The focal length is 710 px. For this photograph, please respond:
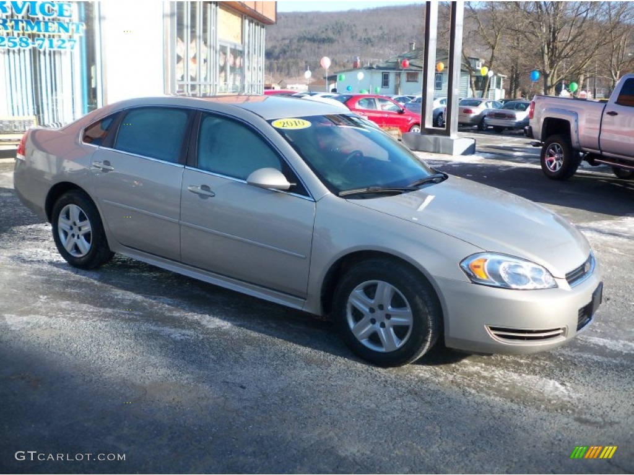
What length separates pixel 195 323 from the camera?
4879 mm

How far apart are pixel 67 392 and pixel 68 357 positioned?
0.48m

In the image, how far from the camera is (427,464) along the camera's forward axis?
3.20m

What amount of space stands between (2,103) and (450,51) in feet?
31.9

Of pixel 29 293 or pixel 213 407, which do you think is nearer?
pixel 213 407

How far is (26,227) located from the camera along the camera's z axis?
7.59m

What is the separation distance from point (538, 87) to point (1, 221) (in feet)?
225

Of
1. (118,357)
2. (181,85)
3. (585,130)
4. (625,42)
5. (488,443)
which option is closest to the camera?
(488,443)

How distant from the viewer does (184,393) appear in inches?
150

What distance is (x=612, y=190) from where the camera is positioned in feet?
39.2

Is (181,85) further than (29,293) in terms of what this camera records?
Yes

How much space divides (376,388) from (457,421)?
0.54 metres

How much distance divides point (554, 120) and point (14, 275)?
32.4ft

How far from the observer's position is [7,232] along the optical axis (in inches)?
288

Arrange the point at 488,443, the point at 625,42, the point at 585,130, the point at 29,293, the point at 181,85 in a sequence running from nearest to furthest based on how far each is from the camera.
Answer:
1. the point at 488,443
2. the point at 29,293
3. the point at 585,130
4. the point at 181,85
5. the point at 625,42

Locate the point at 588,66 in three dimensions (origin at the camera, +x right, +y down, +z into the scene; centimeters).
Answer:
(2003, -1263, 5212)

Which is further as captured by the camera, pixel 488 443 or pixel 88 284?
pixel 88 284

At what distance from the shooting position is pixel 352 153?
5.04 meters

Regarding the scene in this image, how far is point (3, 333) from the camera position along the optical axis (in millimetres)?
4559

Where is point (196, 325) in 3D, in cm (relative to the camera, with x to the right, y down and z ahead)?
(-82, 60, 484)

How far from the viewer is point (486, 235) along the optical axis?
13.7 ft

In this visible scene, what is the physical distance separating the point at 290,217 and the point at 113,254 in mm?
2190

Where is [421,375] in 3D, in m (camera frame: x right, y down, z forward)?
(0.62, 0.82, 4.18)
